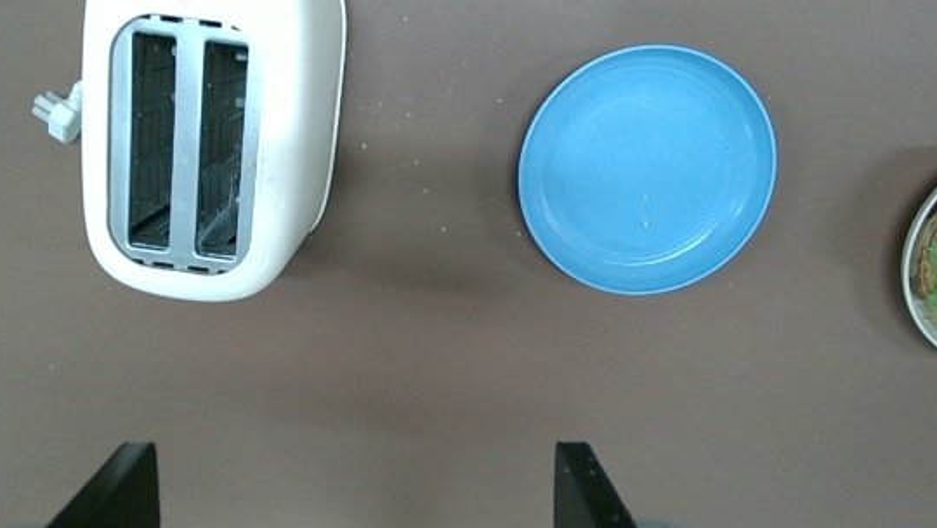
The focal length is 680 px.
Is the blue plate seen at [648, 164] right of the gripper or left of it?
Right.
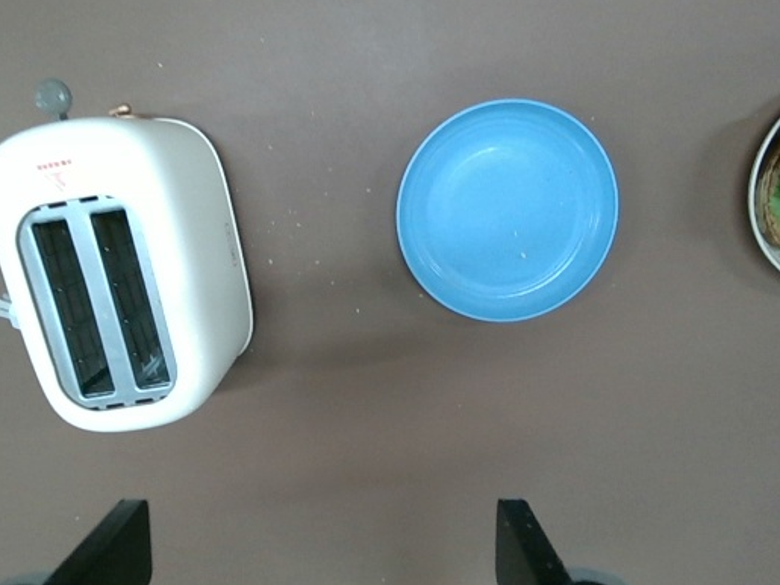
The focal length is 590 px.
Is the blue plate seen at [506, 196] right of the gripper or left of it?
Right.
